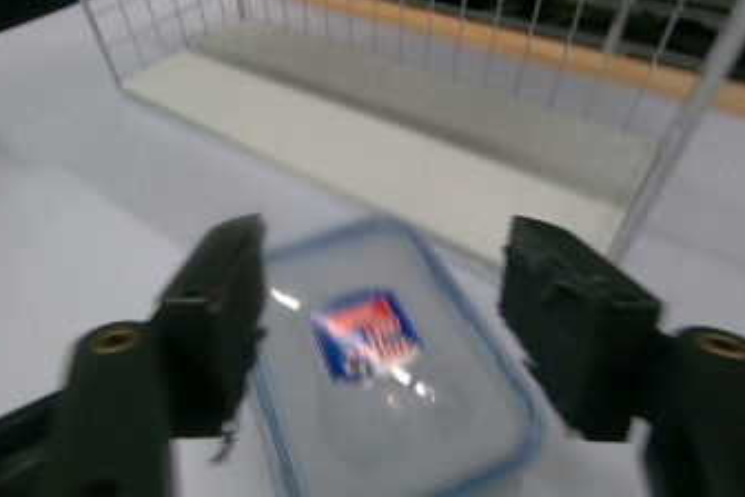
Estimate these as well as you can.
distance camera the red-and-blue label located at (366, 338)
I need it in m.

Estimated at 0.185m.

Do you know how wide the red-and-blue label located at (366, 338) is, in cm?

Around 3.5cm across.

